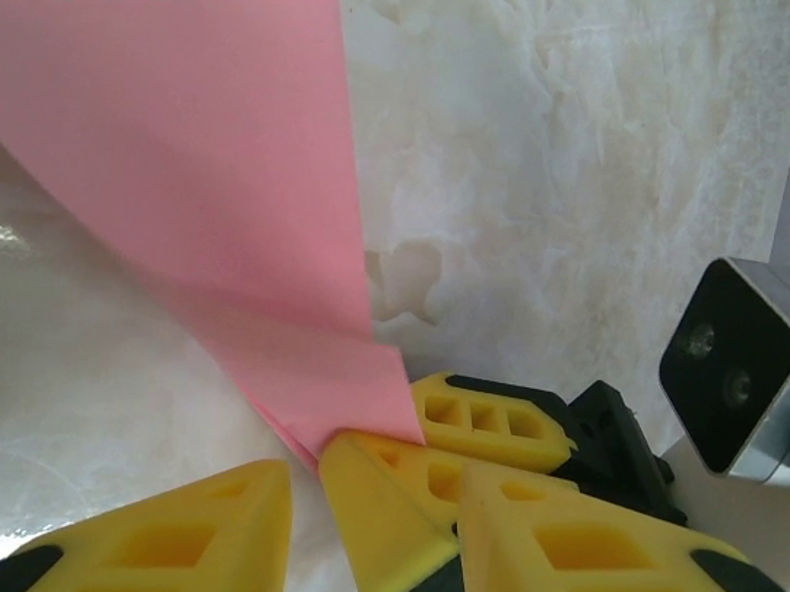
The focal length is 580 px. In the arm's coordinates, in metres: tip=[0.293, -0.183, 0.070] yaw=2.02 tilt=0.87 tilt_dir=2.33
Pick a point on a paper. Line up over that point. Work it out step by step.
Paper: at (181, 120)
Where the gripper would land: (188, 393)
Offset right in the picture ≈ 0.001 m
Offset up in the picture ≈ 0.060 m
Picture right, in the arm's axes = (cos(yaw), sin(yaw)) = (cos(2.02), sin(2.02)) = (-0.434, 0.901)
Picture up, in the arm's axes = (-sin(yaw), cos(yaw)) = (-0.901, -0.434)
Move = offset right · picture right + offset up · picture up = 0.001 · (-0.434, 0.901) + 0.060 · (-0.901, -0.434) = (-0.054, -0.025) m
Goal = tip + move = (0.293, -0.183) + (-0.054, -0.025) = (0.239, -0.208) m
Length of the move = √((-0.054)² + (-0.025)²) = 0.060 m
Lined up before the move (within 0.02 m)? 0.060 ≥ 0.02, so no
